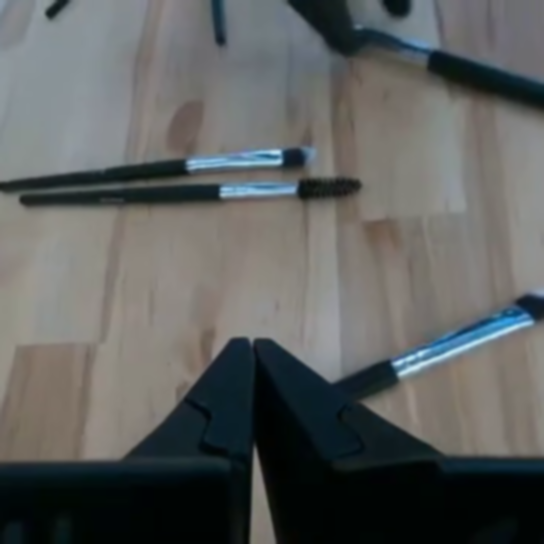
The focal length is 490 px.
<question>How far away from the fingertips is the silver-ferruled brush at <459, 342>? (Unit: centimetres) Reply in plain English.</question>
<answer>7.5 cm from the fingertips.</answer>
